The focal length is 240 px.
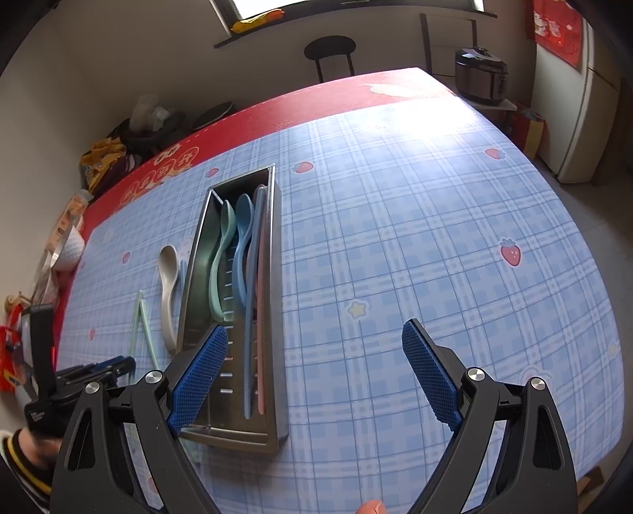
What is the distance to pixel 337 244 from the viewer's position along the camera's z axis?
236 mm

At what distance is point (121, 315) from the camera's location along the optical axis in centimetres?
28.4

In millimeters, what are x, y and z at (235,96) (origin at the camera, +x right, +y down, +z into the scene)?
(-398, -863, 1013)

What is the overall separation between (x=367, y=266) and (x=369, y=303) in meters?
0.04

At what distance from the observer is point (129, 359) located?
0.730 feet

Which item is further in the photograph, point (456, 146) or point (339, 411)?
point (456, 146)

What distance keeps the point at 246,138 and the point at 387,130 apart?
264mm

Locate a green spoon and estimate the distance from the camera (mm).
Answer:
(215, 283), 231 mm

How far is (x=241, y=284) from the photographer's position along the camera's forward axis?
0.22 m

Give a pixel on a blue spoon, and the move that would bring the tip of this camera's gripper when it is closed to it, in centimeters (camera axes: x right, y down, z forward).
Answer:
(242,253), offset (-7.1, -4.6, 11.1)

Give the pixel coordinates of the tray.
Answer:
(276, 300)

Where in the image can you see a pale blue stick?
(183, 272)

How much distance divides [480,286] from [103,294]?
55.6 cm

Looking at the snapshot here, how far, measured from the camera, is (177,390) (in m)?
0.07

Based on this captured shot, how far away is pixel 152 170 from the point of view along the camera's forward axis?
51.7 centimetres

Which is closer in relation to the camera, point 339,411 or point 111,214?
point 339,411

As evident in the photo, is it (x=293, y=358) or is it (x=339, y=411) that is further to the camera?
(x=293, y=358)

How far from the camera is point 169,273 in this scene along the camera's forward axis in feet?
0.89

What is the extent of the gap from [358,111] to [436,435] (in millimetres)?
449

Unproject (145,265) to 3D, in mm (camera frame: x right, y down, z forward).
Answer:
(-259, 5, 318)

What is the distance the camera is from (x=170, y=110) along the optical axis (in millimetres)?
897
